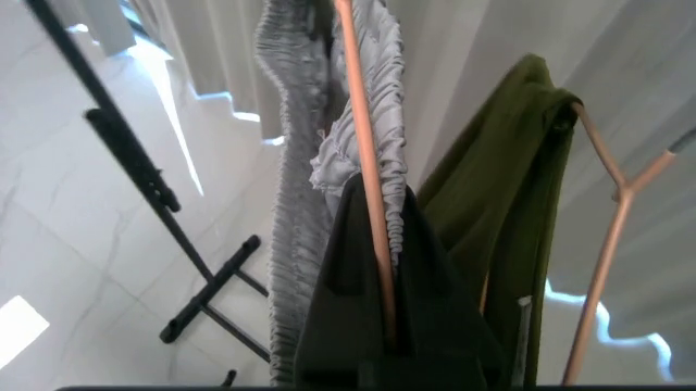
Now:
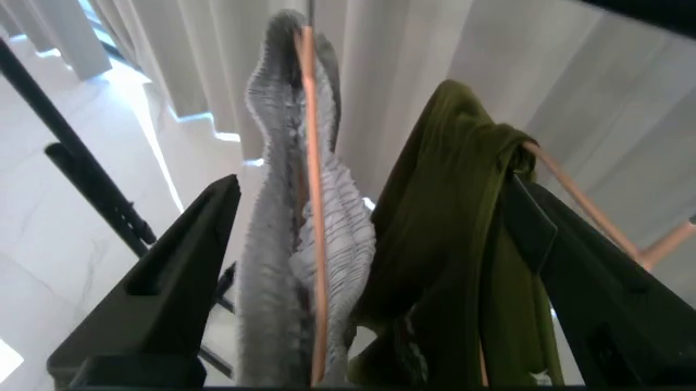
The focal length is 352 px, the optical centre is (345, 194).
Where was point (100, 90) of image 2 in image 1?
[125, 66]
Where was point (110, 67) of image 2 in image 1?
[134, 43]
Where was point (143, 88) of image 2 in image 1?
[165, 65]
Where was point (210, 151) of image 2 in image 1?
[228, 131]
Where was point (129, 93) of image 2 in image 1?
[152, 70]
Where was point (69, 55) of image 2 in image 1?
[96, 31]
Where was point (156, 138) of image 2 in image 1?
[177, 114]
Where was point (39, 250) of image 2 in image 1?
[68, 217]
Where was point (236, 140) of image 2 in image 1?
[255, 120]
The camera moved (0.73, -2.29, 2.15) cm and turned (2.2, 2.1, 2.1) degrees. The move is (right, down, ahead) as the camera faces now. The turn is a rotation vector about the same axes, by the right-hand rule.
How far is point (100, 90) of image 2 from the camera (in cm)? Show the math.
In image 1: (125, 66)
Lens distortion: small
Without the rotation = (125, 66) rotated by (-2.2, -2.1, -2.1) degrees = (105, 87)
Parallax in x = 105 − 100 = 5 px, too small to triangulate
Depth ≈ 159.6 cm
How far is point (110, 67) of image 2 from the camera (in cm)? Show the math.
In image 1: (134, 43)
Lens distortion: small
Without the rotation = (134, 43) rotated by (-2.2, -2.1, -2.1) degrees = (114, 64)
Parallax in x = 114 − 110 = 4 px, too small to triangulate
Depth ≈ 164.7 cm
